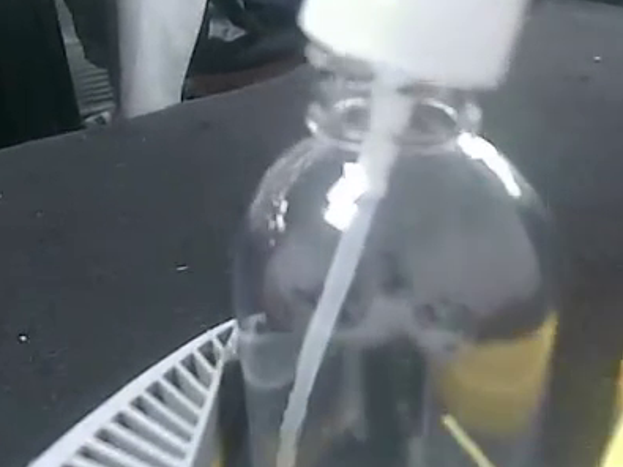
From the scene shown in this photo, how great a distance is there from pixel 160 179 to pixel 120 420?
0.24 m

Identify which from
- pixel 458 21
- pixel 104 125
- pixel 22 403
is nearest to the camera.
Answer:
pixel 458 21

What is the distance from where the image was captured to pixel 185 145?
0.36m

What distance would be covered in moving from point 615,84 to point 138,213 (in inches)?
10.99

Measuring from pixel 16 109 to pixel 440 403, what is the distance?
1.68 m

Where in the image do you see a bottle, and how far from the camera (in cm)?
(377, 257), 9.0 cm

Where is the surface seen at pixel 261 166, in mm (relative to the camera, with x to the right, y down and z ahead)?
(-24, -32, 336)

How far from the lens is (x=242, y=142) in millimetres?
362

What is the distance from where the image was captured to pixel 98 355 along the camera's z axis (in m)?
0.22

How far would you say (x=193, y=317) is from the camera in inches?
9.36

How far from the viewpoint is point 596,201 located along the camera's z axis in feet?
0.95

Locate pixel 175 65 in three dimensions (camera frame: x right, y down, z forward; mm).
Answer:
(-312, -387, 1642)

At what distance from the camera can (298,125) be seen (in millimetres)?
381

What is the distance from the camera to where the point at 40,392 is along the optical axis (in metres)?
0.21

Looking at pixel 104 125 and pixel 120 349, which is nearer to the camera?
pixel 120 349

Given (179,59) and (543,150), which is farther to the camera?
(179,59)

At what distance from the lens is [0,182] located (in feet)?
1.11

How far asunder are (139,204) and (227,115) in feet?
0.35
